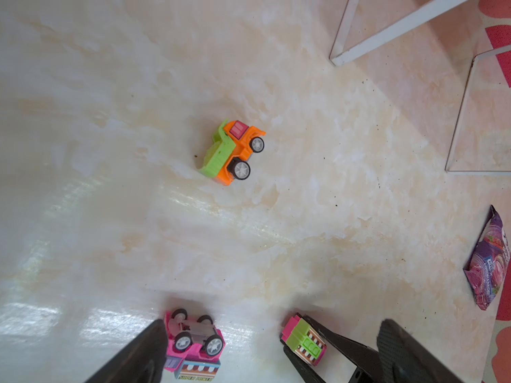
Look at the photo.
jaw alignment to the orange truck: Left 2.5 centimeters, then up 5.0 centimeters
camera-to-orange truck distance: 16.4 centimeters
